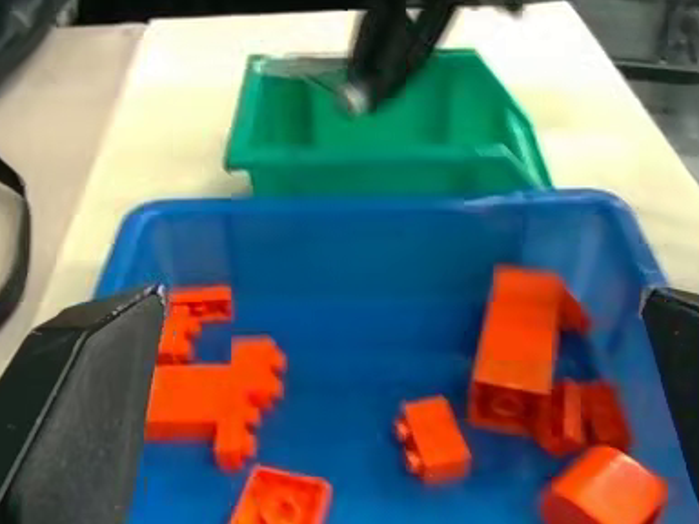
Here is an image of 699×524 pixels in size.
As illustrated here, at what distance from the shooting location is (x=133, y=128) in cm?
49.5

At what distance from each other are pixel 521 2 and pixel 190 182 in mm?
222

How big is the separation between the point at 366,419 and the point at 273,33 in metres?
0.420

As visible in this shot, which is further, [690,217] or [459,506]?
[690,217]

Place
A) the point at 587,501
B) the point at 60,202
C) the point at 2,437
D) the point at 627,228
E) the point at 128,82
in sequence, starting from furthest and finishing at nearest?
the point at 128,82, the point at 60,202, the point at 627,228, the point at 587,501, the point at 2,437

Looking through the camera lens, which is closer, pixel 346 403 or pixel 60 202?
pixel 346 403

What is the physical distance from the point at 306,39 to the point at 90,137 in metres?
0.209

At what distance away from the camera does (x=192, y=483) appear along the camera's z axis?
27.5 centimetres

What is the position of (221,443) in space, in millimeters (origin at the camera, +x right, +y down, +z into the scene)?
(-49, 70, 274)

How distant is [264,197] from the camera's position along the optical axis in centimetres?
34.3

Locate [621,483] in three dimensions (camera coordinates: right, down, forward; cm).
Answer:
(9.2, 7.5, 24.0)

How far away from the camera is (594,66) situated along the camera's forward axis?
1.836 ft

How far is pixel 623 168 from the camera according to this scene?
44.6 cm

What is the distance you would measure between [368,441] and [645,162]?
0.911ft

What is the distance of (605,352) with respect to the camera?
31.0 cm

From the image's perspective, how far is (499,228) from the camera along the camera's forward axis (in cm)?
33.2

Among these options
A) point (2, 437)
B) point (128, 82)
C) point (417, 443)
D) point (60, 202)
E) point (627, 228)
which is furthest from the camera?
point (128, 82)

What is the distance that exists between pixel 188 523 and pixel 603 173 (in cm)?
31.8

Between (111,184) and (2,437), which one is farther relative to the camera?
(111,184)

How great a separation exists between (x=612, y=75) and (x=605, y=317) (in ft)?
0.978

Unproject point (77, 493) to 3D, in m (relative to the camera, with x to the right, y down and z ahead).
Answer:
(-0.027, 0.023, 0.069)

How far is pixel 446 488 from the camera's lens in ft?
0.885

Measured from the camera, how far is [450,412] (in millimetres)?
280
